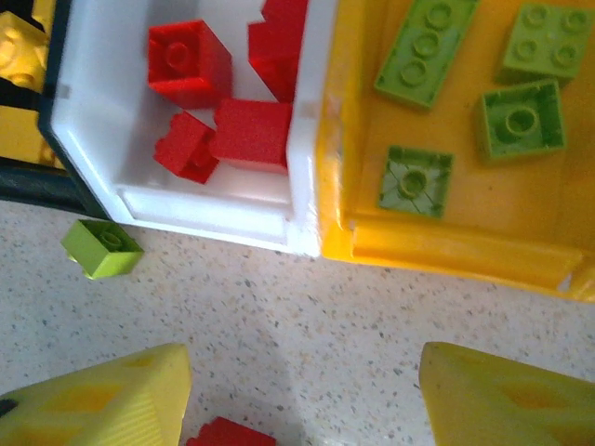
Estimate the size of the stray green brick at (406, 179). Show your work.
Physical size ≈ 3.0 cm
Edge pixels: (384, 176), (448, 186)
Size in the image = √((448 − 384)² + (186 − 176)²) = 65 px
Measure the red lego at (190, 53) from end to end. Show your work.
Physical size ≈ 4.6 cm
Edge pixels: (190, 21), (190, 108)
Size in the image = 108 − 21 = 87 px
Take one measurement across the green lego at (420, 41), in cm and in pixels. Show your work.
Physical size ≈ 3.2 cm
Edge pixels: (399, 32), (454, 57)
Size in the image = √((454 − 399)² + (57 − 32)²) = 60 px
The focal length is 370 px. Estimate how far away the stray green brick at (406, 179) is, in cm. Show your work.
Depth = focal length × physical size / size in the image = 370 × 3.0 / 65 = 17.1 cm
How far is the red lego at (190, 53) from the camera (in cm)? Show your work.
Depth = focal length × physical size / size in the image = 370 × 4.6 / 87 = 19.6 cm
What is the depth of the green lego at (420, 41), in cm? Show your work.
Depth = focal length × physical size / size in the image = 370 × 3.2 / 60 = 19.7 cm
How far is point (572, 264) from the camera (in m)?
0.142
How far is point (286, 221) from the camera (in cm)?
16.8
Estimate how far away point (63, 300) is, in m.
0.250
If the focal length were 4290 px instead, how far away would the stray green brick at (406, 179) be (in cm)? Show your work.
Depth = focal length × physical size / size in the image = 4290 × 3.0 / 65 = 198.0 cm
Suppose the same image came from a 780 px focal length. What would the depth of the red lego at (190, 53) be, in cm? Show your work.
Depth = focal length × physical size / size in the image = 780 × 4.6 / 87 = 41.2 cm
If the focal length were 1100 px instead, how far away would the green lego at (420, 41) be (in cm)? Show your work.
Depth = focal length × physical size / size in the image = 1100 × 3.2 / 60 = 58.7 cm
